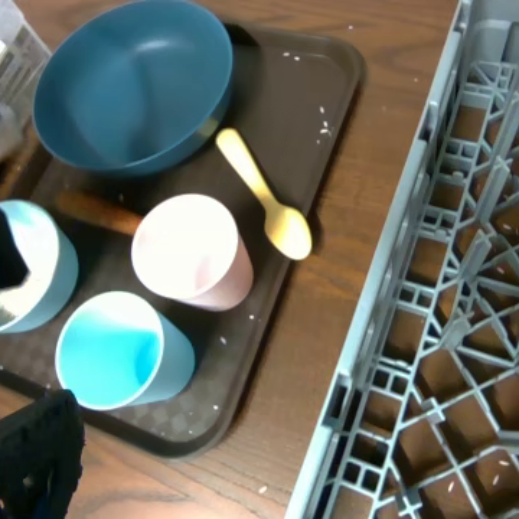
- What vertical correction in the tool frame aligns the tool tip with the brown serving tray located at (299, 71) in centimeters?
- 4.6 centimeters up
- need to line the fingers up with the spoon located at (286, 224), which way, left or right?
- Left
- How much more forward travel do the fingers need to be level with the brown serving tray located at (299, 71) in centimeters?
- 43.3 centimeters
- how much further forward from the gripper tips to the spoon located at (286, 224)
(Unit: centimeters)
- 29.2 centimeters
- How far must I translate sideways so my jaws align with the brown serving tray located at (299, 71) in centimeters?
- 0.7 centimeters left
